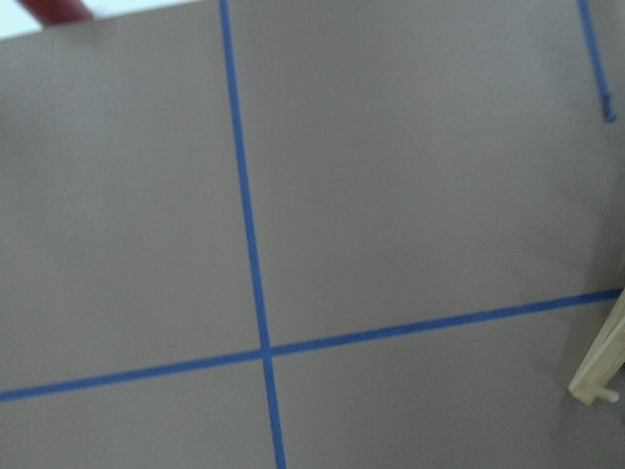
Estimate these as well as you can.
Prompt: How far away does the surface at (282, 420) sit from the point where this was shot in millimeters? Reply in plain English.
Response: The surface at (282, 420) has a depth from the camera of 467 mm.

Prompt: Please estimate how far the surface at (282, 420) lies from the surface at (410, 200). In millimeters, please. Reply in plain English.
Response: The Euclidean distance from the surface at (282, 420) to the surface at (410, 200) measures 267 mm.

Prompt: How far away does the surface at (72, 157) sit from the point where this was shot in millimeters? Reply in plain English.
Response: Seen from the camera, the surface at (72, 157) lies at a depth of 514 mm.

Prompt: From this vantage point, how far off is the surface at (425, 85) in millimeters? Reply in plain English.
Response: From the lens, the surface at (425, 85) is about 505 mm away.

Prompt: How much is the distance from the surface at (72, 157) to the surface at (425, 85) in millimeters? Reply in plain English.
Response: In the real scene, the surface at (72, 157) and the surface at (425, 85) are separated by 405 mm, point to point.

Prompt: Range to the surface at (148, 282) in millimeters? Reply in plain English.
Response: From where the picture was taken, the surface at (148, 282) is about 492 mm away.

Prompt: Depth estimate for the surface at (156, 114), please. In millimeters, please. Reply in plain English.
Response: The range from the camera to the surface at (156, 114) is 515 mm.

